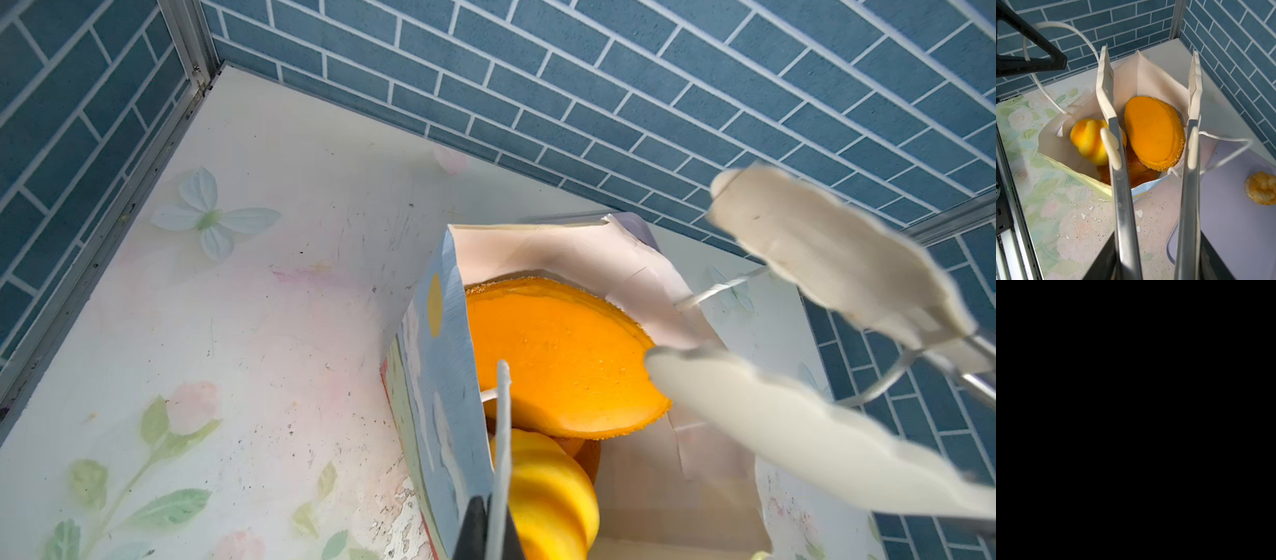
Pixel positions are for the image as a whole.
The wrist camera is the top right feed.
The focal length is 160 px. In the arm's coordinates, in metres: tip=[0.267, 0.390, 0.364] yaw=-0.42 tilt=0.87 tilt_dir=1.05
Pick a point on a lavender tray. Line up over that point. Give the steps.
Lavender tray: at (1241, 230)
Going straight down, the gripper lands at: (1137, 222)
Offset right in the image ≈ 0.286 m
Offset up in the image ≈ -0.022 m
Image right, in the arm's axes = (cos(yaw), sin(yaw)) = (cos(-0.42), sin(-0.42)) = (0.913, -0.408)
Image up, in the arm's axes = (-sin(yaw), cos(yaw)) = (0.408, 0.913)
Move = offset right × image right + offset up × image up = 0.286 × (0.913, -0.408) + (-0.022) × (0.408, 0.913) = (0.252, -0.137) m
Goal = tip + move = (0.267, 0.390) + (0.252, -0.137) = (0.519, 0.253) m
Length of the move = √(0.252² + (-0.137)²) = 0.287 m
Lined up already (within 0.02 m)? 0.287 ≥ 0.02, so no
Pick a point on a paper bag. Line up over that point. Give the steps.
Paper bag: at (1144, 73)
Going straight down, the gripper lands at: (1137, 222)
Offset right in the image ≈ 0.000 m
Offset up in the image ≈ 0.226 m
Image right, in the arm's axes = (cos(yaw), sin(yaw)) = (cos(-0.42), sin(-0.42)) = (0.913, -0.408)
Image up, in the arm's axes = (-sin(yaw), cos(yaw)) = (0.408, 0.913)
Move = offset right × image right + offset up × image up = 0.000 × (0.913, -0.408) + 0.226 × (0.408, 0.913) = (0.092, 0.206) m
Goal = tip + move = (0.267, 0.390) + (0.092, 0.206) = (0.359, 0.596) m
Length of the move = √(0.092² + 0.206²) = 0.226 m
Lined up already (within 0.02 m)? 0.226 ≥ 0.02, so no
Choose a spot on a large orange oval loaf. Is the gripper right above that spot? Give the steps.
Large orange oval loaf: at (1154, 130)
Going straight down, the gripper lands at: (1137, 222)
Offset right in the image ≈ 0.018 m
Offset up in the image ≈ 0.127 m
Image right, in the arm's axes = (cos(yaw), sin(yaw)) = (cos(-0.42), sin(-0.42)) = (0.913, -0.408)
Image up, in the arm's axes = (-sin(yaw), cos(yaw)) = (0.408, 0.913)
Move = offset right × image right + offset up × image up = 0.018 × (0.913, -0.408) + 0.127 × (0.408, 0.913) = (0.068, 0.109) m
Goal = tip + move = (0.267, 0.390) + (0.068, 0.109) = (0.335, 0.499) m
Length of the move = √(0.068² + 0.109²) = 0.128 m
Lined up (within 0.02 m)? 0.128 ≥ 0.02, so no
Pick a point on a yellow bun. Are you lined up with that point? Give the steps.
Yellow bun: at (1089, 138)
Going straight down, the gripper lands at: (1137, 222)
Offset right in the image ≈ -0.076 m
Offset up in the image ≈ 0.106 m
Image right, in the arm's axes = (cos(yaw), sin(yaw)) = (cos(-0.42), sin(-0.42)) = (0.913, -0.408)
Image up, in the arm's axes = (-sin(yaw), cos(yaw)) = (0.408, 0.913)
Move = offset right × image right + offset up × image up = -0.076 × (0.913, -0.408) + 0.106 × (0.408, 0.913) = (-0.026, 0.128) m
Goal = tip + move = (0.267, 0.390) + (-0.026, 0.128) = (0.241, 0.518) m
Length of the move = √((-0.026)² + 0.128²) = 0.131 m
Lined up (within 0.02 m)? 0.131 ≥ 0.02, so no
